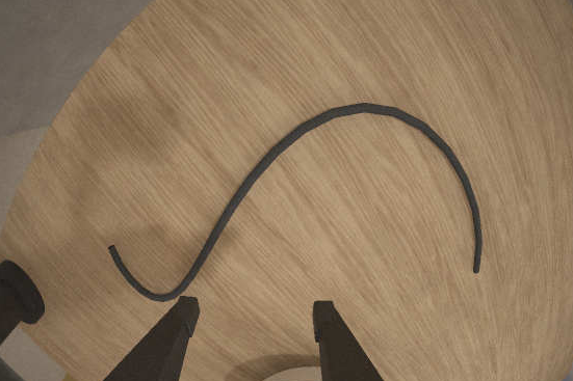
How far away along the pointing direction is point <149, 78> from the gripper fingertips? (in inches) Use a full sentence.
In the gripper's forward direction, the gap from the tips to point <149, 78> measures 4.0 inches.
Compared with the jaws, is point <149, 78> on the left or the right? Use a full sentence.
Measured against the claw, point <149, 78> lies left.
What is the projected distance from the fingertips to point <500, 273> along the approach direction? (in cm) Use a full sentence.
The forward distance from the fingertips along the approach axis to point <500, 273> is 9.9 centimeters.
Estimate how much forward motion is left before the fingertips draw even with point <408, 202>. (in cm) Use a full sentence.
For the fingertips to be even with point <408, 202>, the arm must advance 10.1 centimeters.
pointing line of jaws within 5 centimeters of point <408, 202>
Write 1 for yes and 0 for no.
0
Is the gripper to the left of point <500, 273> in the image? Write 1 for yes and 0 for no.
1
